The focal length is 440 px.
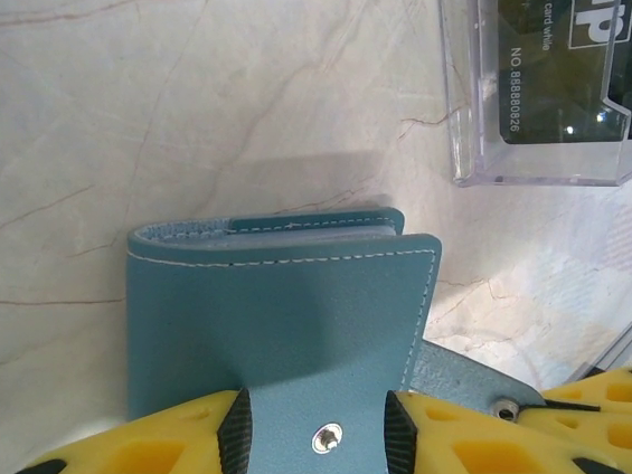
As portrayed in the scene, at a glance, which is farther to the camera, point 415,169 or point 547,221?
point 547,221

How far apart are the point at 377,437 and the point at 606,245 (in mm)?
279

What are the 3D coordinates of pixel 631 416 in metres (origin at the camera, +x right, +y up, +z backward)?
(0.086, -0.049, -0.118)

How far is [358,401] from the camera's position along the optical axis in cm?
11.1

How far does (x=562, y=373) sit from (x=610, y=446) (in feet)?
0.87

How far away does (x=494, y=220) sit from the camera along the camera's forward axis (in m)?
0.19

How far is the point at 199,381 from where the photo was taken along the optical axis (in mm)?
86

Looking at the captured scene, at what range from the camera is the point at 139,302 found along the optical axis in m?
0.08

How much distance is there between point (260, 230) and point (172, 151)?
0.086 feet

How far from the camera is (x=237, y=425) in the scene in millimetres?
80

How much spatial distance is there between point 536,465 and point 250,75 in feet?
0.28

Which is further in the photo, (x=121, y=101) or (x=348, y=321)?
(x=348, y=321)

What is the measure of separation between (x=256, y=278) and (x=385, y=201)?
0.06m

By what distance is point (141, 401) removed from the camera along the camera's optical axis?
86 mm

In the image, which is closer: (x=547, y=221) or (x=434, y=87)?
(x=434, y=87)

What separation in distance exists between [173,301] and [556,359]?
32.2cm

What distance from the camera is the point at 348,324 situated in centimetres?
10.0

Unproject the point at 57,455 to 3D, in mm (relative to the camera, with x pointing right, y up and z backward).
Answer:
(-38, -32, -63)

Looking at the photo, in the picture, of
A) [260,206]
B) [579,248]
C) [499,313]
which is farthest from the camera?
[579,248]

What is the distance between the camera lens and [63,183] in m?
0.08

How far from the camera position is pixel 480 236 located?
0.18m

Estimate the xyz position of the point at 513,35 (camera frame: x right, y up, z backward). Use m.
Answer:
(0.060, 0.061, -0.133)

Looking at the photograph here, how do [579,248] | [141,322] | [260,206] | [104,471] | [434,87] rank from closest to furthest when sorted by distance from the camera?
[104,471], [141,322], [260,206], [434,87], [579,248]
